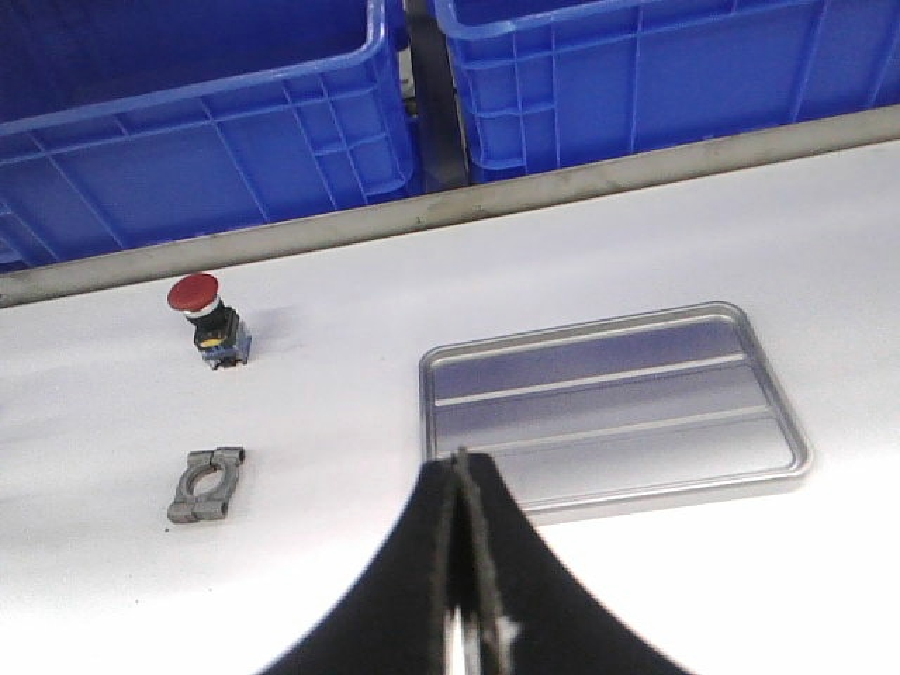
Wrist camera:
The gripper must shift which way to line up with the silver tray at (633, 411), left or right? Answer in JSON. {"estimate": "right"}
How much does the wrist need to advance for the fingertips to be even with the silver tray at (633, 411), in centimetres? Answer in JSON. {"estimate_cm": 31.1}
